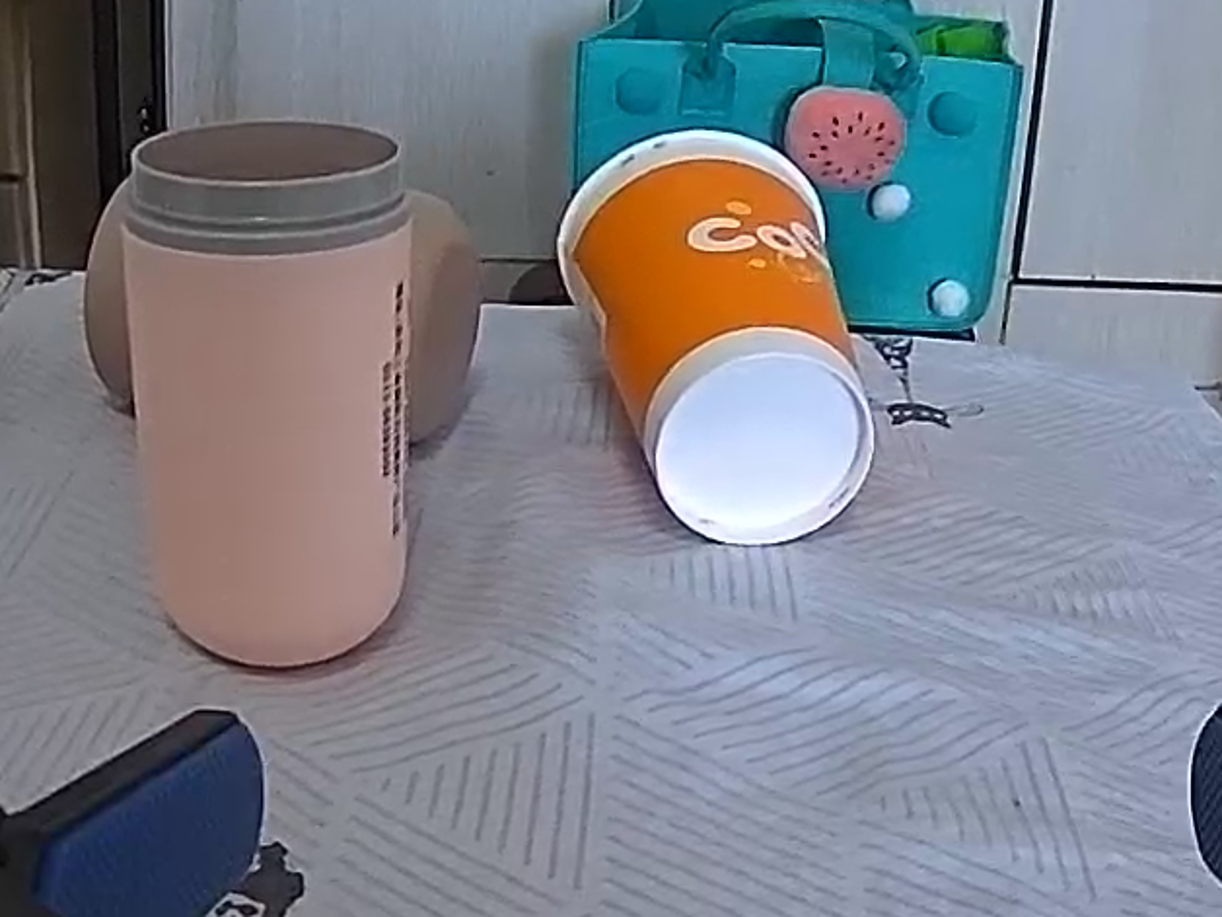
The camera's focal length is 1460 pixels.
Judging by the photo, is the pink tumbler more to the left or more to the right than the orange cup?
Left.
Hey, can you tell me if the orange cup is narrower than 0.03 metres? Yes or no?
No.
